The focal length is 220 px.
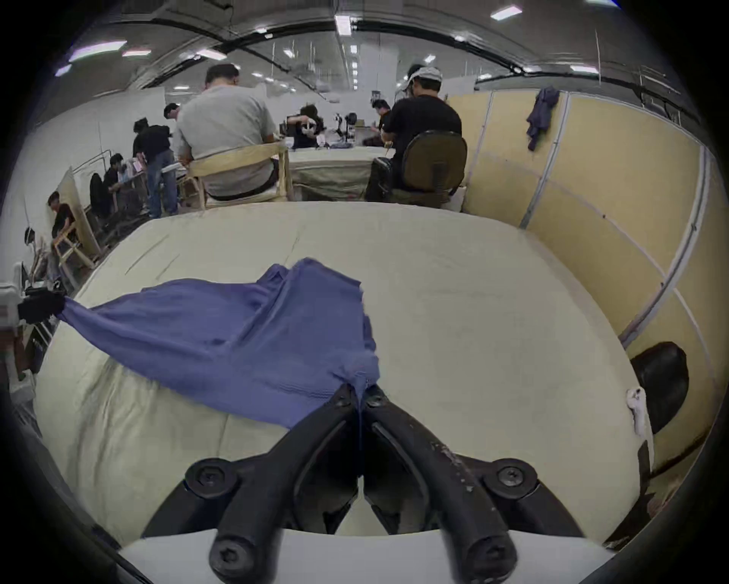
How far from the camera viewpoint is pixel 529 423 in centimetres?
25.3

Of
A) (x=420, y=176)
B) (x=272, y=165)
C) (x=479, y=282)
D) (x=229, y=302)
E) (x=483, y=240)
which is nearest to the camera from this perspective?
(x=229, y=302)

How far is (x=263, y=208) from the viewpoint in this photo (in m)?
0.790

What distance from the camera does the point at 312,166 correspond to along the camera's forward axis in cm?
164.3

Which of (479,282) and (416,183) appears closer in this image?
(479,282)

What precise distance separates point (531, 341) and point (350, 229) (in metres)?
0.593

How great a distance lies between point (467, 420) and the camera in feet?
0.888

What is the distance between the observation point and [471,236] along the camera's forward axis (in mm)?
713

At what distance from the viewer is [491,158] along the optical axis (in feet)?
4.678

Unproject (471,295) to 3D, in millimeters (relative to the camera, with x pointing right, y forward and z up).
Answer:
(255, 477, -7)

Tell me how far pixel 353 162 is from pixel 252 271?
1.611 meters

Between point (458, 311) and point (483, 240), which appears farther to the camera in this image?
point (483, 240)

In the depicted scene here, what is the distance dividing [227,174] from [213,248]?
1.993ft

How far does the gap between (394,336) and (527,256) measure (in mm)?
670

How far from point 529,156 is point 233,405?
1.880m

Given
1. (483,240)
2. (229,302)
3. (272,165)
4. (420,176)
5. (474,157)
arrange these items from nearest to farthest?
(229,302) → (483,240) → (272,165) → (420,176) → (474,157)

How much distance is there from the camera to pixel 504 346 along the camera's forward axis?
0.372 meters

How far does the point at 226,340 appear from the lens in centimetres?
31.4

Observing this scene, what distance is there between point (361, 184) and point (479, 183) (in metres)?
1.122

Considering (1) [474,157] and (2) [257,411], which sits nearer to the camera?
(2) [257,411]

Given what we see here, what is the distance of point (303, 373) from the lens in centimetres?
29.7

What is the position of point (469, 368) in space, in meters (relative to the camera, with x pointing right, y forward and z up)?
(0.185, 0.339, -0.134)

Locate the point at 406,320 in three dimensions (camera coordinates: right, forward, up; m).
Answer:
(0.081, 0.413, -0.054)
